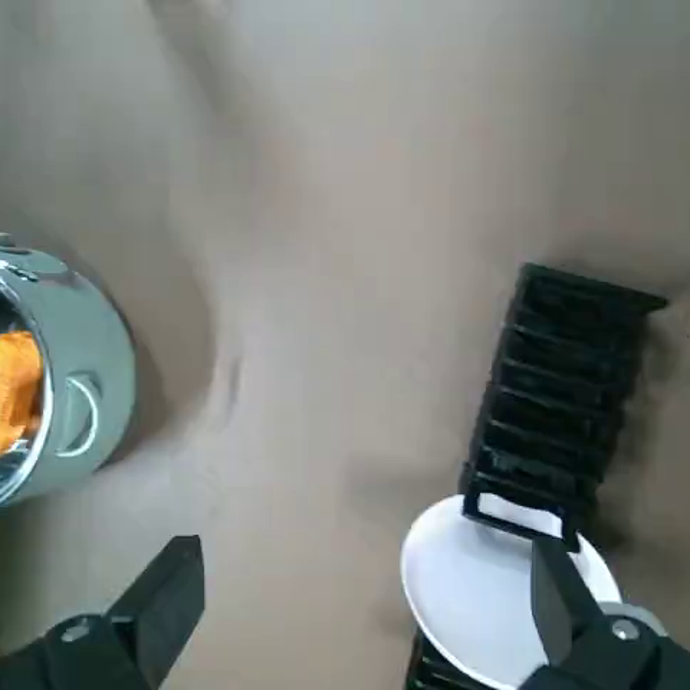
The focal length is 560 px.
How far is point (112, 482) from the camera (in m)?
0.613
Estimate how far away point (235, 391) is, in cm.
58.7
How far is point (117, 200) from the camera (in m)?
0.598
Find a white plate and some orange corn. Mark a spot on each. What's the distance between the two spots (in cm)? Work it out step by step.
White plate: at (465, 568), depth ≈ 48.2 cm
Orange corn: at (12, 373), depth ≈ 52.7 cm
Gap in the image plane ≈ 45.9 cm
Depth gap = 52.7 - 48.2 = 4.5 cm
Total distance = √(gap in the image plane² + depth gap²) = √(45.9² + 4.5²) = 46.1 cm
